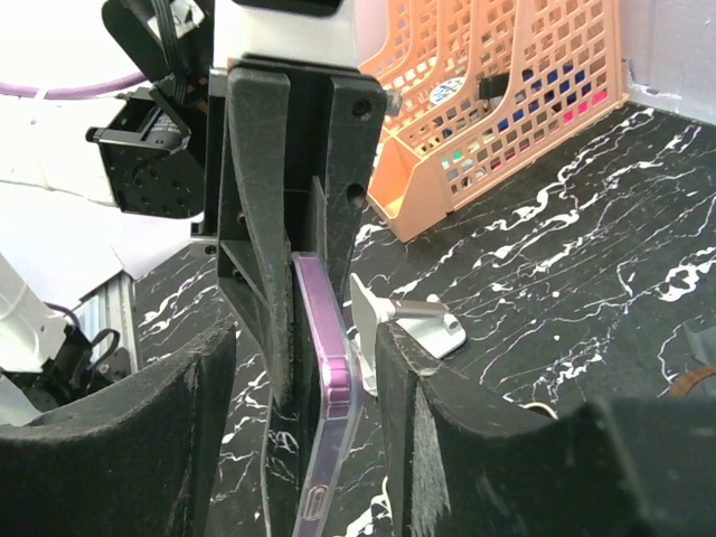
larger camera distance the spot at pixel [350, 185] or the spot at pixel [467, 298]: the spot at pixel [467, 298]
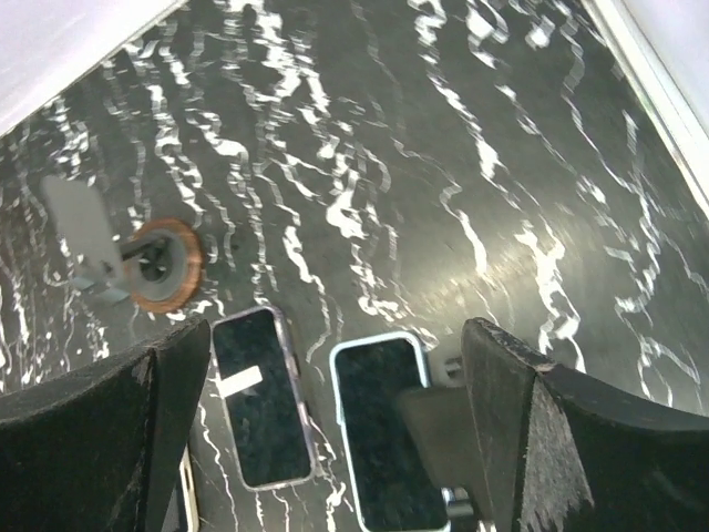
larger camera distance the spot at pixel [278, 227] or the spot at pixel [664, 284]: the spot at pixel [278, 227]
